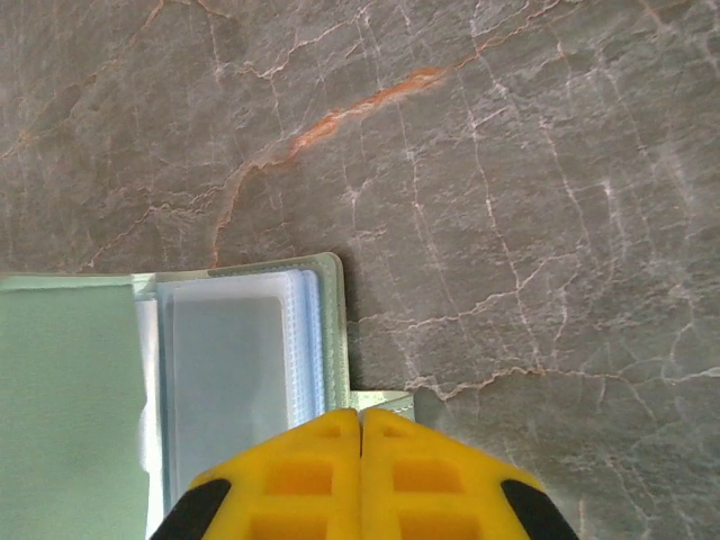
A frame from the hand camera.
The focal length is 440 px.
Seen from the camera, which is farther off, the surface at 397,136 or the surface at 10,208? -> the surface at 10,208
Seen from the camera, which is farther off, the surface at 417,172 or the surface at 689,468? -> the surface at 417,172
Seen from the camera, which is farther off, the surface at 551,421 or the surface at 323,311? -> the surface at 323,311
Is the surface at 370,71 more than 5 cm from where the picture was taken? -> yes
